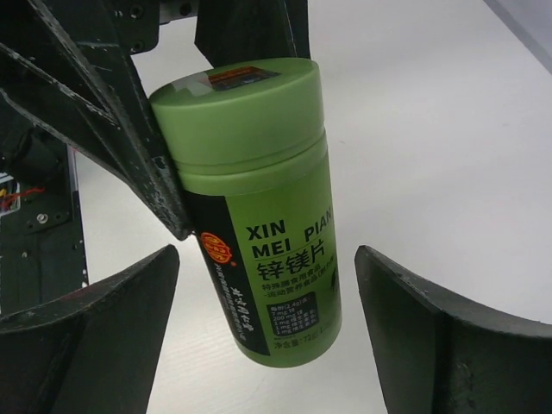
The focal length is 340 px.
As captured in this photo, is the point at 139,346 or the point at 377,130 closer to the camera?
the point at 139,346

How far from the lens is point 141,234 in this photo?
0.453m

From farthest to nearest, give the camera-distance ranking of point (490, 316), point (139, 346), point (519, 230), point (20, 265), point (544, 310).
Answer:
1. point (20, 265)
2. point (519, 230)
3. point (544, 310)
4. point (139, 346)
5. point (490, 316)

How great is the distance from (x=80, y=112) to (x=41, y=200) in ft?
1.554

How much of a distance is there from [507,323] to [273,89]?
0.073 m

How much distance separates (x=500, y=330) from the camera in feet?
0.211

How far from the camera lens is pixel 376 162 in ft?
1.502

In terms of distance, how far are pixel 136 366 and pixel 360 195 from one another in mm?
376

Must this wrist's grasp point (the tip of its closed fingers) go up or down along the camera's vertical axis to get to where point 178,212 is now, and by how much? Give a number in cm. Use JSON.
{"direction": "up", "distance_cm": 1.9}

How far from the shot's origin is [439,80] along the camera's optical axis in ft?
1.640

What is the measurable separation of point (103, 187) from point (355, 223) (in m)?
0.362

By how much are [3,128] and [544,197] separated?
2.212 feet

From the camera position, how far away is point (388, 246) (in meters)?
0.412

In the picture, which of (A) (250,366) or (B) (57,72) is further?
(A) (250,366)

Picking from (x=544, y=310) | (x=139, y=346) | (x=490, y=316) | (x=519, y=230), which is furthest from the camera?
(x=519, y=230)

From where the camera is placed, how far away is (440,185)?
0.436 metres

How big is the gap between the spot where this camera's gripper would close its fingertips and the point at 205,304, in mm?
288

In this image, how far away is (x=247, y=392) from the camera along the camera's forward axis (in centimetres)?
36.7

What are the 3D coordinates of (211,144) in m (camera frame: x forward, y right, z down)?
(0.081, -0.015, -0.016)

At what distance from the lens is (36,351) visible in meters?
0.061

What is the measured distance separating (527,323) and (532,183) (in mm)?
446

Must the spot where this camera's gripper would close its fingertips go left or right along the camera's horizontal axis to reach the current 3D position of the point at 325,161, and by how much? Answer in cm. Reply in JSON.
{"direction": "right", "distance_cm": 1.8}

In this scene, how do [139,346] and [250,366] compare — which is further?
[250,366]

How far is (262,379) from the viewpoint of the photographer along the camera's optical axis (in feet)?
1.216

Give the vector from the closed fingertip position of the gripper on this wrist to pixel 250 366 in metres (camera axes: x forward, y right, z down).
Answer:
(0.228, -0.025, 0.156)

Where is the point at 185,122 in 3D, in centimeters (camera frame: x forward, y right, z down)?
(8.0, -2.1, -2.1)

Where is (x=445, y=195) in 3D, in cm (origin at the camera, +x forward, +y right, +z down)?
(43.0, 21.7, -1.9)
